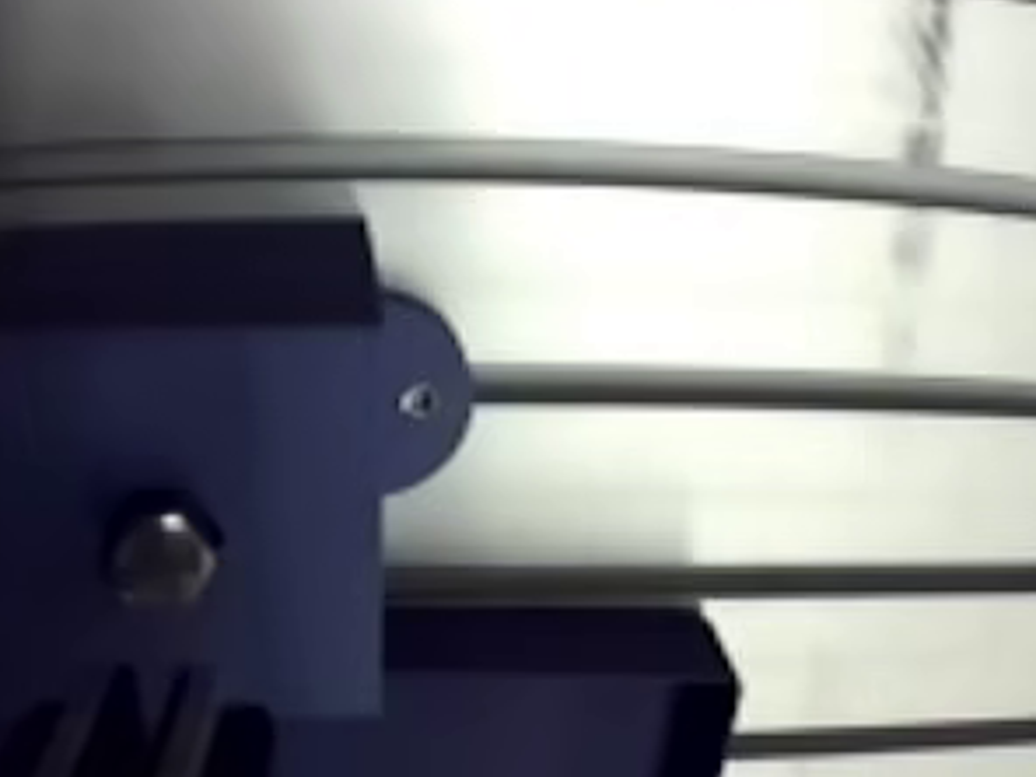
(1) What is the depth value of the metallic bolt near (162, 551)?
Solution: About 21.9cm.
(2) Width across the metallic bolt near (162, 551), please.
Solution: Probably around 1.7cm.
